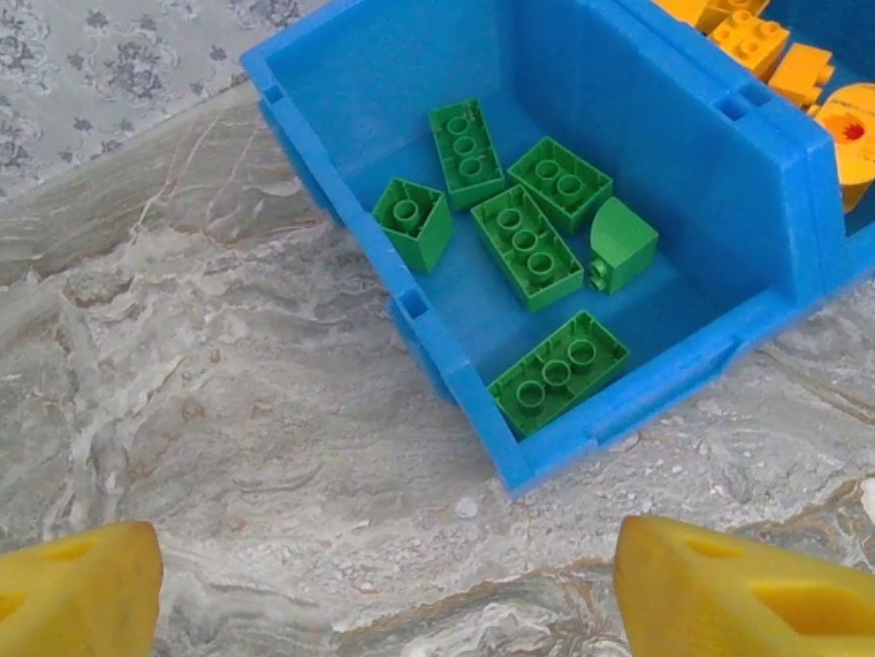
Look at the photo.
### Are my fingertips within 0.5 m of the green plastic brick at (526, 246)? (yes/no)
yes

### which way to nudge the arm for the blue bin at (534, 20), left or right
Horizontally, the blue bin at (534, 20) is offset from the gripper to the right.

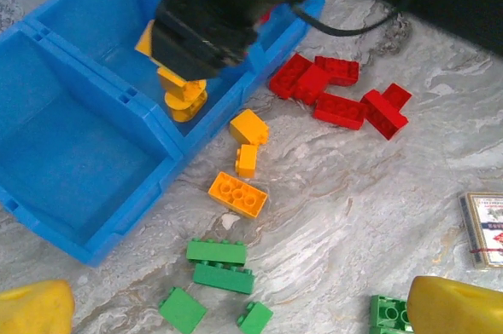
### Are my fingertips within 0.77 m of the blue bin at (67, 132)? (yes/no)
yes

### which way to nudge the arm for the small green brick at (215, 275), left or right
Horizontally, the small green brick at (215, 275) is offset from the gripper to the left.

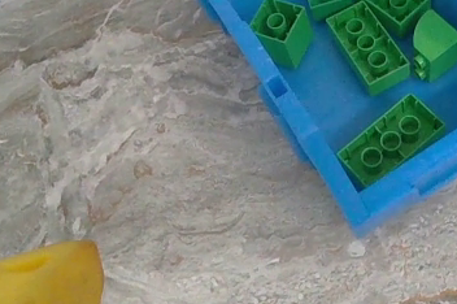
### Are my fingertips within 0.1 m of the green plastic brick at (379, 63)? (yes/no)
no

